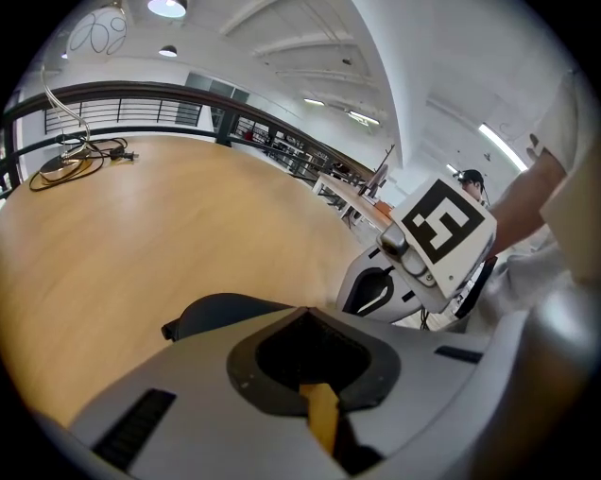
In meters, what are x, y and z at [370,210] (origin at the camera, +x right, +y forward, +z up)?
(0.581, 1.095, 0.247)

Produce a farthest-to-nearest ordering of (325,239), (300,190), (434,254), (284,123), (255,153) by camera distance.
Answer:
(255,153) > (284,123) > (300,190) > (325,239) > (434,254)

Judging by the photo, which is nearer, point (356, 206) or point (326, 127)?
point (356, 206)

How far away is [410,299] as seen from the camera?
11.4 centimetres

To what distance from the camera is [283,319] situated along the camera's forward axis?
89 mm

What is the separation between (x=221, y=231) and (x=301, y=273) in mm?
144

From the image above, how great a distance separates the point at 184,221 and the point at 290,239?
0.185 m

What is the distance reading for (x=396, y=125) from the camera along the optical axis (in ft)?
6.253

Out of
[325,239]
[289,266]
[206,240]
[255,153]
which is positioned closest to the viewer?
[206,240]

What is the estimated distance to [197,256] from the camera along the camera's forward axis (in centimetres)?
15.7

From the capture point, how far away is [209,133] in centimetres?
65.8

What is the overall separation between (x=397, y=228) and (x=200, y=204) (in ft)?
0.973

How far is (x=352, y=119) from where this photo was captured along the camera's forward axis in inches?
170.55

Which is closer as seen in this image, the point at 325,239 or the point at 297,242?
the point at 297,242

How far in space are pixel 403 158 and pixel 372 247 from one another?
5055 mm

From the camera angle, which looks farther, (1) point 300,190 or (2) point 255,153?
(2) point 255,153

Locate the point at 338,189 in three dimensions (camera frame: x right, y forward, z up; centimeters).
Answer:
(32.1, 114.0, 42.7)

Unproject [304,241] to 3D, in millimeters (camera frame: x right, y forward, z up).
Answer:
(9, 294, -3)

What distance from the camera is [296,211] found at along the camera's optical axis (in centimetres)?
37.8

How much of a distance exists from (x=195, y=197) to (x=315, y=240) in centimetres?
26.1

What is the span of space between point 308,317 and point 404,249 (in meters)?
0.106

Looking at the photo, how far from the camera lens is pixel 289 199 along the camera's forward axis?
16.36 inches

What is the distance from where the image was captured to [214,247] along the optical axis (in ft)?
0.592
